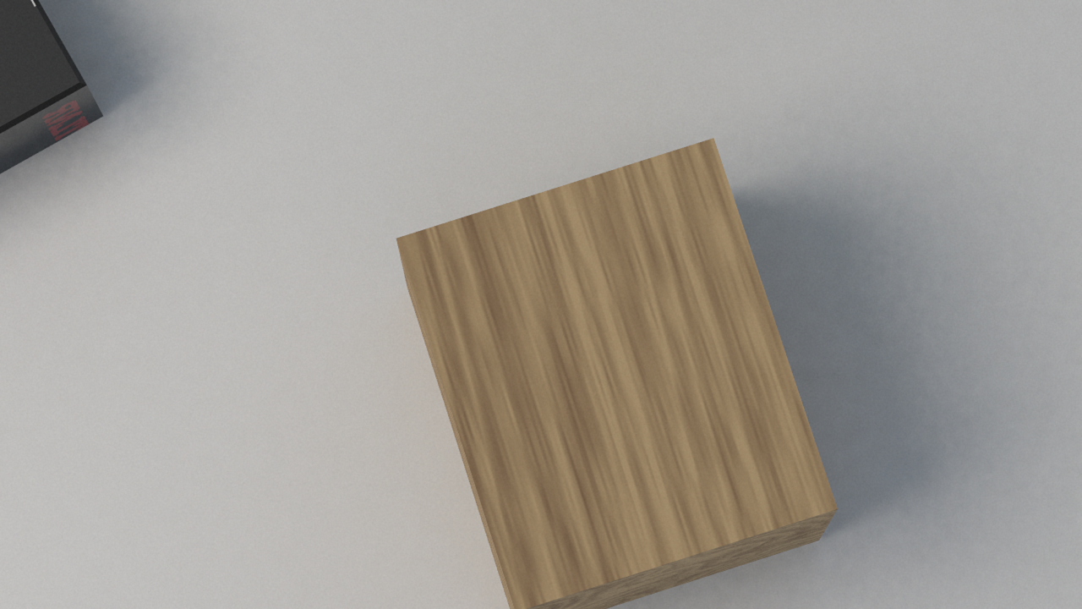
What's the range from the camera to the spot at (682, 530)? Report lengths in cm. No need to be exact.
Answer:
61
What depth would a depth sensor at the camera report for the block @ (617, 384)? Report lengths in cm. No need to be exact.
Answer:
62
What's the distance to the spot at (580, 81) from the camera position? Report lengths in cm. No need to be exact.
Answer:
67
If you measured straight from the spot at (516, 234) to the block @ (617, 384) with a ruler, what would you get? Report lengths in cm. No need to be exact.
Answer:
3
